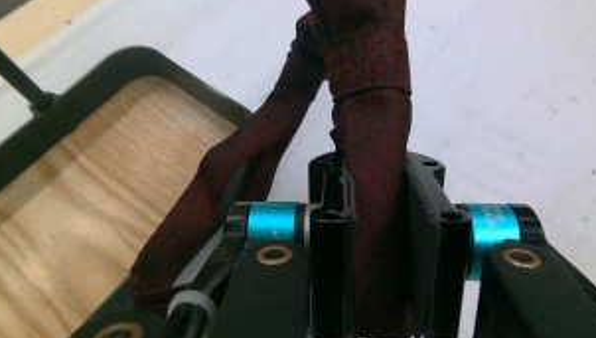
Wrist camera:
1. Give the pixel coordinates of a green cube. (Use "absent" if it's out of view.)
absent
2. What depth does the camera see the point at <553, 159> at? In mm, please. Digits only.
204
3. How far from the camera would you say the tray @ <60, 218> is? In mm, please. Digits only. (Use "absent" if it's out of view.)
207
